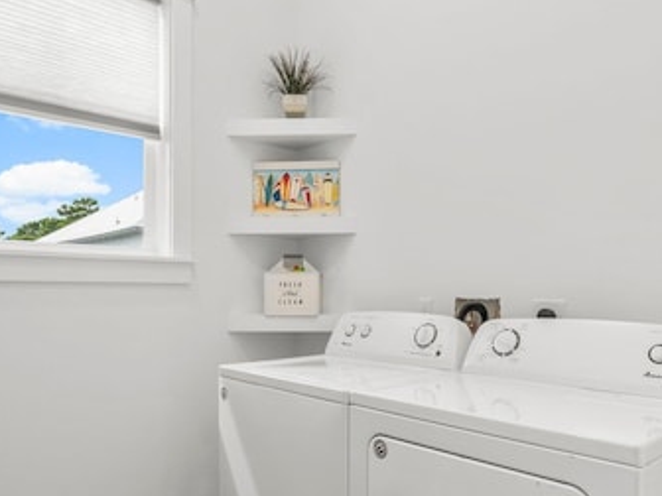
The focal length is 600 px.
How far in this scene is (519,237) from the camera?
1903 mm

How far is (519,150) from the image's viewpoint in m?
1.93

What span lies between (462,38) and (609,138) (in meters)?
0.65

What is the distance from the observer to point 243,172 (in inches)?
97.4

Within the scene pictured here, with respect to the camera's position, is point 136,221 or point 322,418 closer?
point 322,418

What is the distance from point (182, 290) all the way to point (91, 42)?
0.91 m

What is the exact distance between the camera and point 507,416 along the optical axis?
1.16m

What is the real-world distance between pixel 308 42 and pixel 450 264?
1203 millimetres

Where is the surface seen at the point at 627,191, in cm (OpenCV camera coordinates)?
(81, -15, 168)

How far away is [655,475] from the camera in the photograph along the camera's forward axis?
38.6 inches

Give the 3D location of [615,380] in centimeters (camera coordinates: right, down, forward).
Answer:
(67, 32, 142)

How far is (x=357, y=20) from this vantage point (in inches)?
96.9

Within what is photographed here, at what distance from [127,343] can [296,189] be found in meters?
0.90

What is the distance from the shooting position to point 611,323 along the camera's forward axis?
1.50 m

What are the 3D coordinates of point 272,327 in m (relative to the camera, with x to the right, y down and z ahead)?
(-0.23, 0.32, 2.38)

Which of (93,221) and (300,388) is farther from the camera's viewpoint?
(93,221)

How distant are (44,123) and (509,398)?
1.74 metres

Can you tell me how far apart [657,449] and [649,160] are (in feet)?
3.01

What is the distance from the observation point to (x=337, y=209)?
2449 millimetres

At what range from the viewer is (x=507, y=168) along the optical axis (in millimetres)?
1951

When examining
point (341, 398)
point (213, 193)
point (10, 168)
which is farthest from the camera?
point (213, 193)

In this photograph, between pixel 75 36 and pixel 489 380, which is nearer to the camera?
pixel 489 380

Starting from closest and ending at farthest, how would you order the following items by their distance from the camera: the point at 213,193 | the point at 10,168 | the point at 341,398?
the point at 341,398 → the point at 10,168 → the point at 213,193
